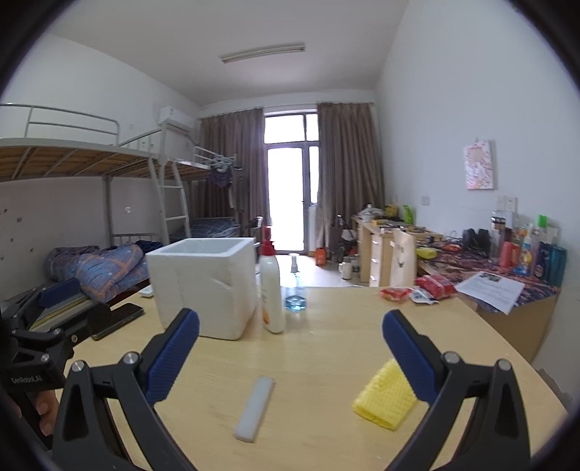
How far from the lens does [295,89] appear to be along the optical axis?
3.335m

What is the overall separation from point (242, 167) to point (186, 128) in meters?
1.286

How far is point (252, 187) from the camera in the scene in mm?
3767

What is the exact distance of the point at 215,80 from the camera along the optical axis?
2.792m

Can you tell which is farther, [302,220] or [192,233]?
[302,220]

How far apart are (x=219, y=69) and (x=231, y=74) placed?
9.32 inches

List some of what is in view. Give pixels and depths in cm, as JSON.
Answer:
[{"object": "table", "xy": [326, 348], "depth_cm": 34.8}, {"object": "box", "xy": [202, 283], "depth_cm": 34.9}, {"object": "strip", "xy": [255, 407], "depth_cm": 21.6}, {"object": "sponge", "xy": [384, 398], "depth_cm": 20.5}]

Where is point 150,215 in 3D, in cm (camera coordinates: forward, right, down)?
(279.5, -205.5, -46.2)

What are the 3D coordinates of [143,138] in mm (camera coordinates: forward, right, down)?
(2375, -2100, -1541)

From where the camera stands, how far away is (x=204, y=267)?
34.2 centimetres

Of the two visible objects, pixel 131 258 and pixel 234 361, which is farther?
pixel 131 258

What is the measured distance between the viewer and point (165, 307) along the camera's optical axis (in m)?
0.368

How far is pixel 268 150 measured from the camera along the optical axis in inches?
148.88

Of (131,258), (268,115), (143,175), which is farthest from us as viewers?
(268,115)

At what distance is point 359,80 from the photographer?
2902mm

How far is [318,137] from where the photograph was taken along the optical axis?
346.4 centimetres

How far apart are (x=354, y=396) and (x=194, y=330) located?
242 millimetres

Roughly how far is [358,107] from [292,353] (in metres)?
4.106
